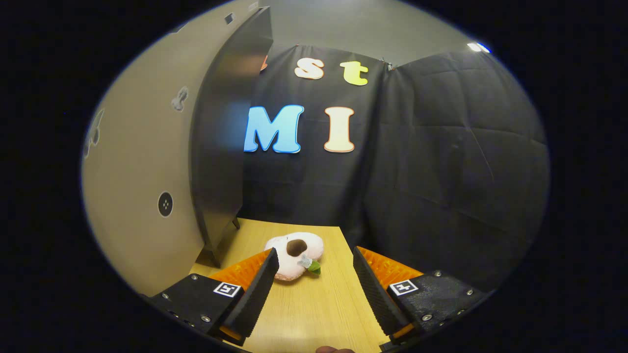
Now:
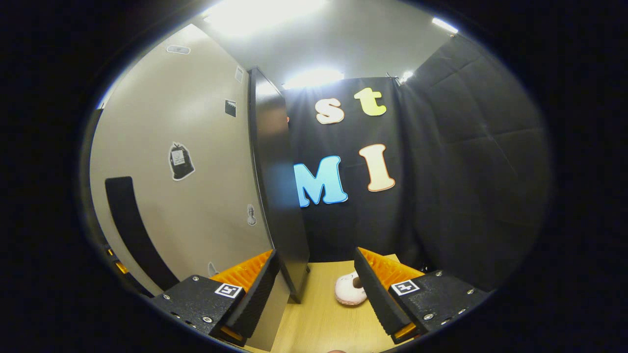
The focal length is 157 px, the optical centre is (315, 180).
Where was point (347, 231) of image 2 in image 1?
[289, 188]
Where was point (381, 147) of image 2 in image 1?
[350, 111]
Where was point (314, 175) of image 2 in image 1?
[271, 120]
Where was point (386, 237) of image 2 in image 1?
[332, 204]
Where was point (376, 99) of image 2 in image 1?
[361, 72]
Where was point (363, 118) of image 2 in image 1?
[341, 83]
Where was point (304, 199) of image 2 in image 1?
[252, 142]
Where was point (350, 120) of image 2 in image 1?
[327, 81]
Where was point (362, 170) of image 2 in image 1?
[323, 127]
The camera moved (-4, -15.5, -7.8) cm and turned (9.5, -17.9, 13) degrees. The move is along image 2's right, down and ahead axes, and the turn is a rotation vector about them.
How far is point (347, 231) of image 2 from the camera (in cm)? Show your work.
Same point in image 1: (289, 188)
Lens distortion: too large to triangulate
Depth by eye ≈ 86.0 cm
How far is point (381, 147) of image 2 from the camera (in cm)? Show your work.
Same point in image 1: (350, 111)
Lens distortion: too large to triangulate
Depth by eye ≈ 89.2 cm
